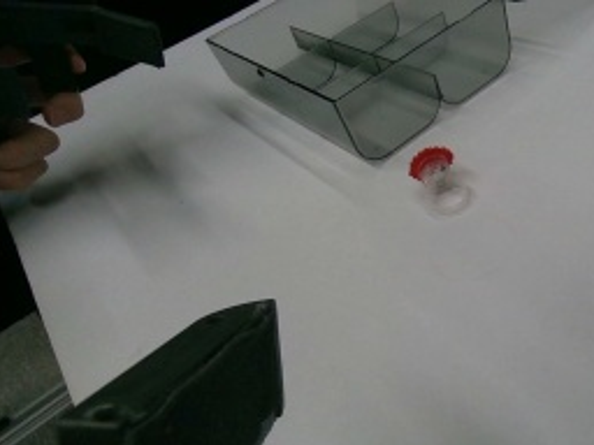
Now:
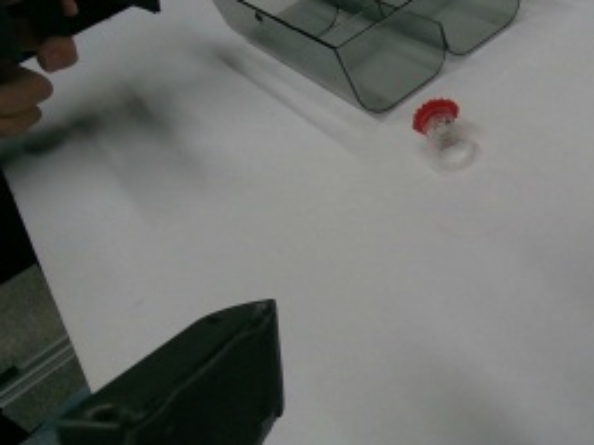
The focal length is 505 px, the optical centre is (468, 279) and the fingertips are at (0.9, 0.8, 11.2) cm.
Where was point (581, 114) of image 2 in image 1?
[572, 158]
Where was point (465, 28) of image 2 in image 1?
[458, 79]
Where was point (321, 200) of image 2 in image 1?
[319, 246]
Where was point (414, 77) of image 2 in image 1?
[409, 126]
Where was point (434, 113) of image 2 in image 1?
[429, 161]
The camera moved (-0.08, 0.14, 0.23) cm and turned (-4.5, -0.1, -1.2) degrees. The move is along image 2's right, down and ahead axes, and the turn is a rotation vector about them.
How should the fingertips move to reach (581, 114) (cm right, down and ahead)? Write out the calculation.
In image 1: (572, 158)
Lens distortion: small
With the camera's turn undone = (572, 158) rotated by (4.5, 0.1, 1.2) degrees = (578, 117)
Disparity in x = 578 - 581 = -3 px, too small to triangulate
Estimated depth: about 23.5 cm
Right of the camera = (x - centre x) * depth / focal length = (581 - 468) * 23.5 / 505 = 5.3 cm
Down from the camera = (y - centre y) * depth / focal length = (114 - 279) * 23.5 / 505 = -7.7 cm
Offset = (right, down, depth) - fingertips = (5.3, -7.7, 23.5) - (0.9, 0.8, 11.2) = (4.4, -8.5, 12.3) cm
Between the fingers? no
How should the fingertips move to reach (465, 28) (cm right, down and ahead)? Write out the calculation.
In image 1: (458, 79)
Lens distortion: small
With the camera's turn undone = (458, 79) rotated by (4.5, 0.1, 1.2) degrees = (463, 31)
Disparity in y = 31 - 28 = 3 px, too small to triangulate
Estimated depth: about 28.1 cm
Right of the camera = (x - centre x) * depth / focal length = (465 - 468) * 28.1 / 505 = -0.2 cm
Down from the camera = (y - centre y) * depth / focal length = (28 - 279) * 28.1 / 505 = -14.0 cm
Offset = (right, down, depth) - fingertips = (-0.2, -14.0, 28.1) - (0.9, 0.8, 11.2) = (-1.1, -14.8, 16.9) cm
Between the fingers? no
